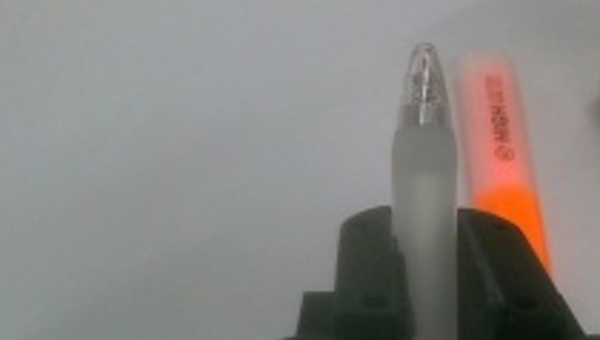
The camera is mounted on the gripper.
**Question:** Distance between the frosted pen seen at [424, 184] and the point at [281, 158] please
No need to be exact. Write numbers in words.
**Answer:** Sixteen centimetres

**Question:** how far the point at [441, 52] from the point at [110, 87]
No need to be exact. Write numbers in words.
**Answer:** Fifteen centimetres

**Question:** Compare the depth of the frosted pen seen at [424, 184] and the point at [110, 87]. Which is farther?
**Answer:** The point at [110, 87]

